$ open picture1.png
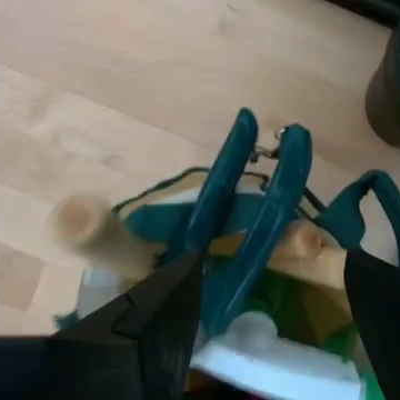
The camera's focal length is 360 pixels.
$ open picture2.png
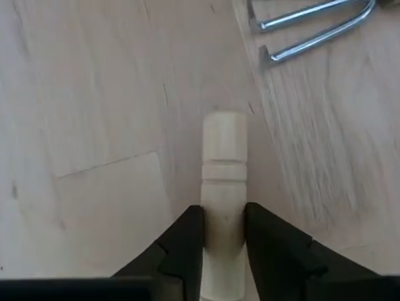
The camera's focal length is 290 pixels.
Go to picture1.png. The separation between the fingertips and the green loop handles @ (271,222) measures 50 mm.
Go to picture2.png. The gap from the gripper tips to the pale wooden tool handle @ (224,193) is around 15 mm.
